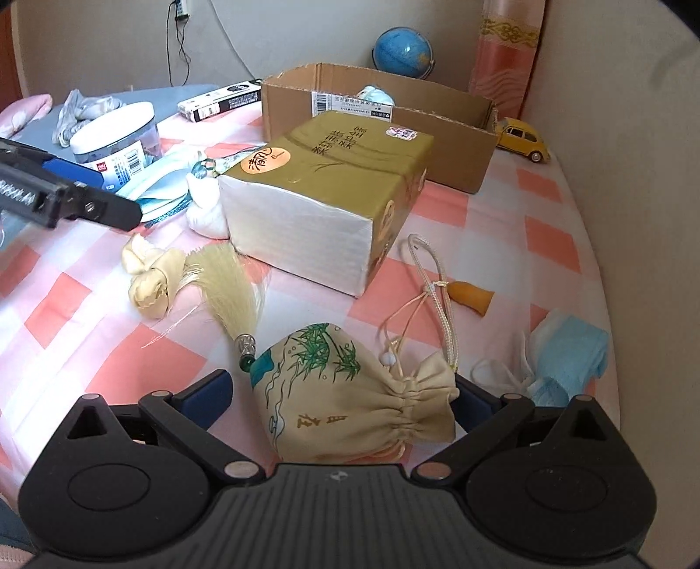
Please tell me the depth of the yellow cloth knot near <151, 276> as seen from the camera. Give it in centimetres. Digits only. 16.0
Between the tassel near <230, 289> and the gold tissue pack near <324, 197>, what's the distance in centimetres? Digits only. 7.8
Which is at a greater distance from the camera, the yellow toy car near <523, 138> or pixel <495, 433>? yellow toy car near <523, 138>
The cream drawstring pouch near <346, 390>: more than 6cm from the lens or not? Yes.
